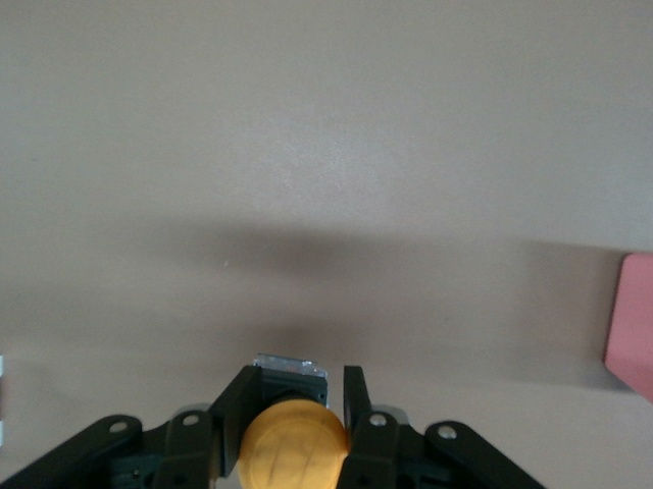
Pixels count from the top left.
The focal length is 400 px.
Q1. How far away does the yellow button at [294, 448] sit from the point where this was shot in cm? Tell me briefly.
A1. Around 13.5 centimeters.

Q2. Depth estimate for the point at [611, 459], please. (Unit: cm) Answer in a sentence.
A2. Its depth is about 31.6 centimeters.

Q3. How far from the camera would you say the point at [148, 31] is in cm? Answer in a sentence.
A3. The camera is 27.3 centimeters from the point at [148, 31].

